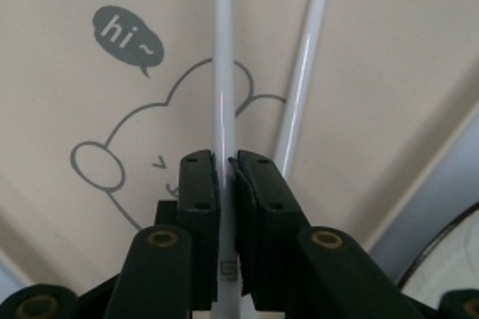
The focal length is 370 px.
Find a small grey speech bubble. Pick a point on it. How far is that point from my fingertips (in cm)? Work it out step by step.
Where the fingertips would meet: pixel (220, 190), depth ≈ 11.2 cm
Small grey speech bubble: pixel (125, 37), depth ≈ 14.1 cm
Ahead = object depth − fingertip depth = 14.1 − 11.2 = 2.9 cm
Right of the fingertips ≈ -3.4 cm
Down from the fingertips ≈ -5.7 cm
Straight-line distance = √(ahead² + right² + down²) = √(2.9² + (-3.4)² + (-5.7)²) = 7.2 cm
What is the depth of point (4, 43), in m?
0.139
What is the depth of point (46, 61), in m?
0.139
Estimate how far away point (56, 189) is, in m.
0.131
